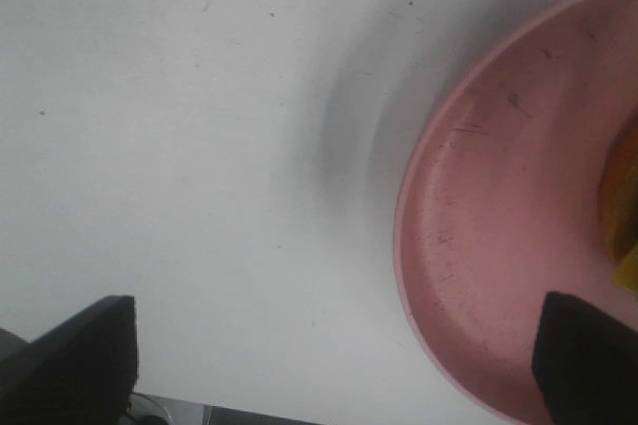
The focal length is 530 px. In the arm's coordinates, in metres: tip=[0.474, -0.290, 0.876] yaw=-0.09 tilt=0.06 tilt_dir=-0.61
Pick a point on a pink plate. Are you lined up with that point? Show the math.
Pink plate: at (496, 237)
Spot straight below the gripper: (318, 164)
Offset right in the picture ≈ 0.081 m
Offset up in the picture ≈ -0.035 m
Picture right, in the arm's axes = (cos(yaw), sin(yaw)) = (cos(-0.09), sin(-0.09)) = (0.996, -0.090)
Picture up, in the arm's axes = (-sin(yaw), cos(yaw)) = (0.090, 0.996)
Move = offset right × picture right + offset up × picture up = 0.081 × (0.996, -0.090) + (-0.035) × (0.090, 0.996) = (0.078, -0.042) m
New position = tip + move = (0.474, -0.290) + (0.078, -0.042) = (0.552, -0.332) m
Distance to move = √(0.078² + (-0.042)²) = 0.089 m
Lined up (within 0.02 m)? 0.089 ≥ 0.02, so no
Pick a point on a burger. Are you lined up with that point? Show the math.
Burger: at (635, 200)
Spot straight below the gripper: (318, 164)
Offset right in the picture ≈ 0.120 m
Offset up in the picture ≈ -0.003 m
Picture right, in the arm's axes = (cos(yaw), sin(yaw)) = (cos(-0.09), sin(-0.09)) = (0.996, -0.090)
Picture up, in the arm's axes = (-sin(yaw), cos(yaw)) = (0.090, 0.996)
Move = offset right × picture right + offset up × picture up = 0.120 × (0.996, -0.090) + (-0.003) × (0.090, 0.996) = (0.119, -0.014) m
New position = tip + move = (0.474, -0.290) + (0.119, -0.014) = (0.593, -0.304) m
Distance to move = √(0.119² + (-0.014)²) = 0.120 m
Lined up (within 0.02 m)? 0.120 ≥ 0.02, so no
